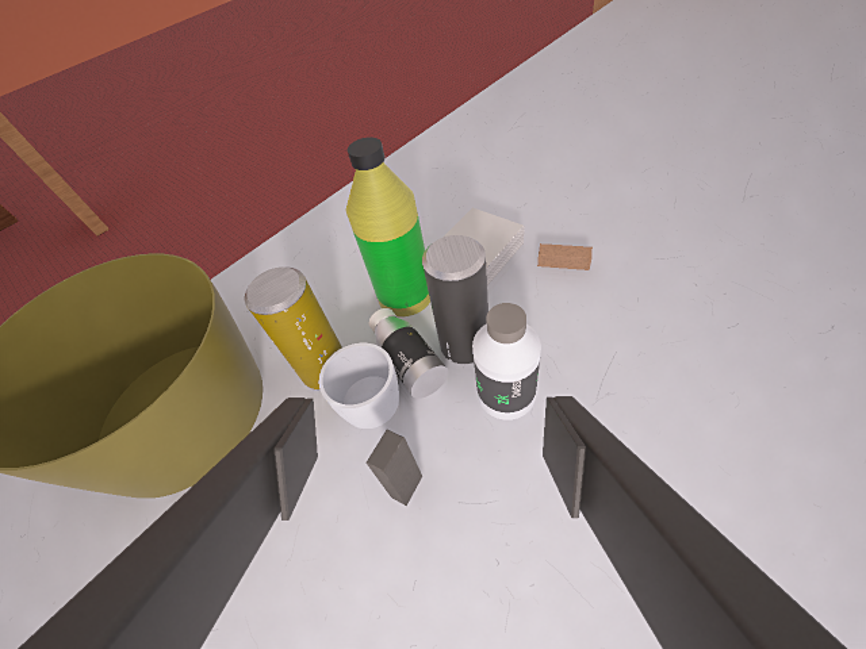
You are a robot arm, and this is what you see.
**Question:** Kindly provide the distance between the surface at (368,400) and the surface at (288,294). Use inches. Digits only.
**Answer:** 4.4

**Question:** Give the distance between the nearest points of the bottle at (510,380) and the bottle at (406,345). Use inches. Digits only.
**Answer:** 1.1

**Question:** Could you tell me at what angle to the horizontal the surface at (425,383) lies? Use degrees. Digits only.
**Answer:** 90

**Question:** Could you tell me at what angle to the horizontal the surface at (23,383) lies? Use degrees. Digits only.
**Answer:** 82

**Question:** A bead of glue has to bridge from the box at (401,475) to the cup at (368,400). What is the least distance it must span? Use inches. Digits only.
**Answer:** 1.8

